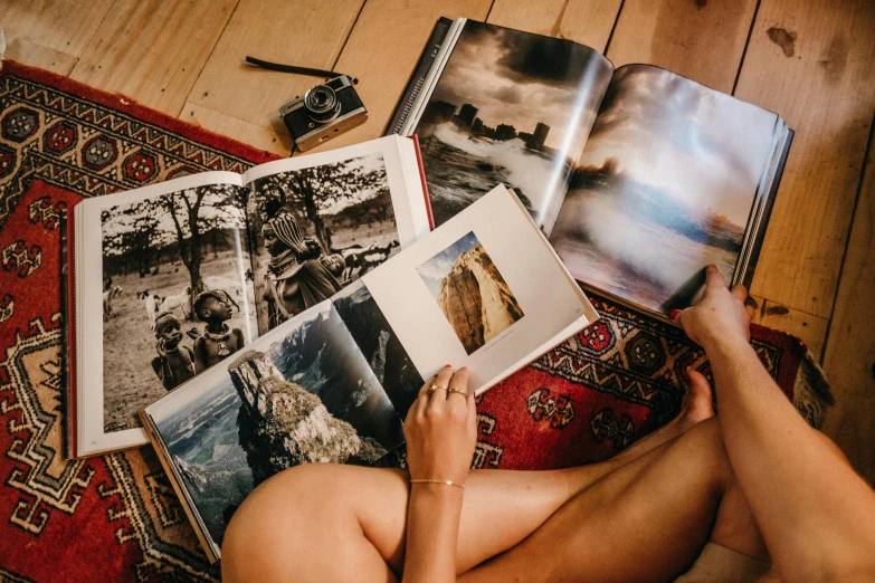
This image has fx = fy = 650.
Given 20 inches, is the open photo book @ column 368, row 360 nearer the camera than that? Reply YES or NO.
NO
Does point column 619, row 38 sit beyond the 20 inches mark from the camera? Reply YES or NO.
YES
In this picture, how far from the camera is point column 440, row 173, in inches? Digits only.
35
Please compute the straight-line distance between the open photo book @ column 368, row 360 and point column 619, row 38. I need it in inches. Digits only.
23
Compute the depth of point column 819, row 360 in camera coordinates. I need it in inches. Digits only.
34
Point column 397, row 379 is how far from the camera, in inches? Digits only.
32
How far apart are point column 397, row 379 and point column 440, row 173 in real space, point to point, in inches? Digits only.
11
